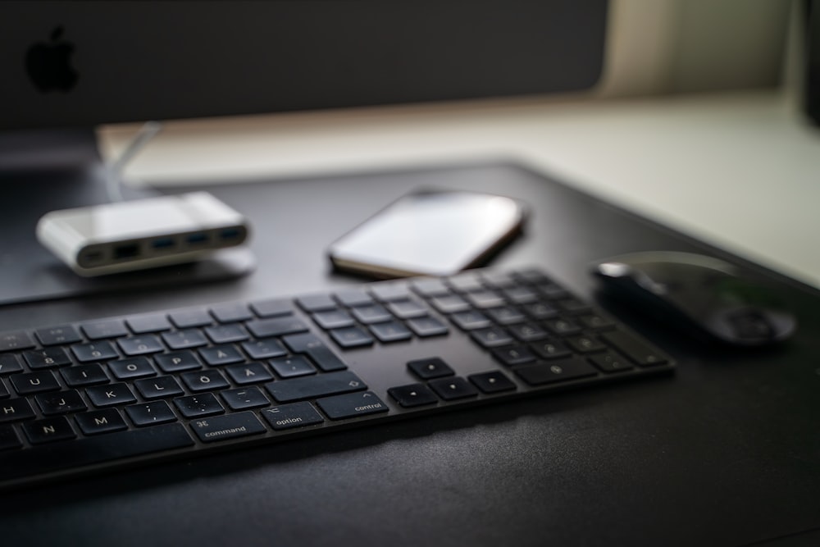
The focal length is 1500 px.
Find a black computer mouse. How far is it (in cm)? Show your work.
Position in the image: (699, 296)
Endpoints: (597, 263), (795, 327)
Span in the image = sqrt((795 - 597)**2 + (327 - 263)**2) = 208 px
Physical span ~ 9.9 cm
Distance = focal length * physical span / span in the image = 1500 * 9.9 / 208 = 71.4 cm
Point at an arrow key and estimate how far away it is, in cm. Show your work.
Position in the image: (412, 395)
Endpoints: (387, 392), (437, 399)
Span in the image = sqrt((437 - 387)**2 + (399 - 392)**2) = 50 px
Physical span ~ 2.1 cm
Distance = focal length * physical span / span in the image = 1500 * 2.1 / 50 = 63.0 cm
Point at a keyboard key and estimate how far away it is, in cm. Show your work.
Position in the image: (315, 386)
Endpoints: (268, 392), (366, 384)
Span in the image = sqrt((366 - 268)**2 + (392 - 384)**2) = 98 px
Physical span ~ 4.0 cm
Distance = focal length * physical span / span in the image = 1500 * 4.0 / 98 = 61.2 cm
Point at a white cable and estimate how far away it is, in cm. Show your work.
Position in the image: (127, 157)
Endpoints: (108, 199), (152, 121)
Span in the image = sqrt((152 - 108)**2 + (199 - 121)**2) = 90 px
Physical span ~ 5.3 cm
Distance = focal length * physical span / span in the image = 1500 * 5.3 / 90 = 88.3 cm
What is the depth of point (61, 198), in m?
0.860
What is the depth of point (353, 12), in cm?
76.2
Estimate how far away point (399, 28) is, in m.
0.774
